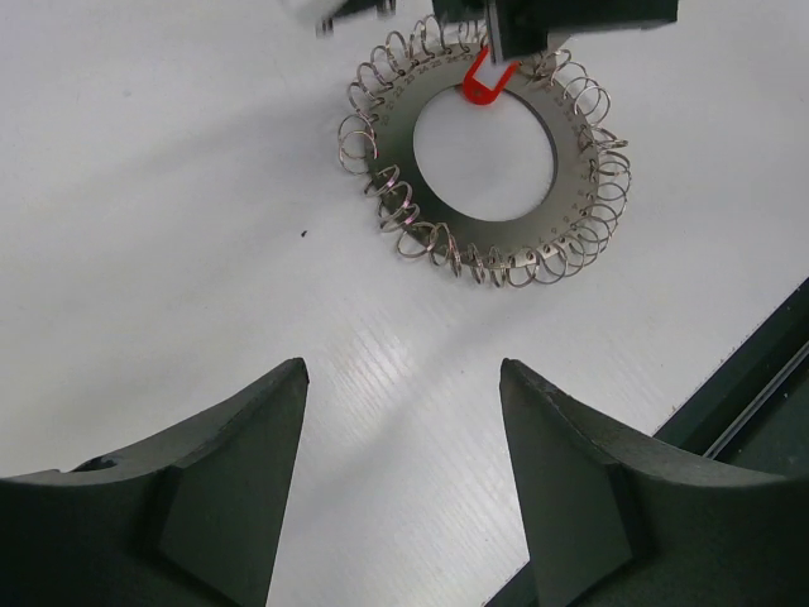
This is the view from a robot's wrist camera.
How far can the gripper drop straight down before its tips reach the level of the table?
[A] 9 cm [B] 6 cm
[A] 9 cm
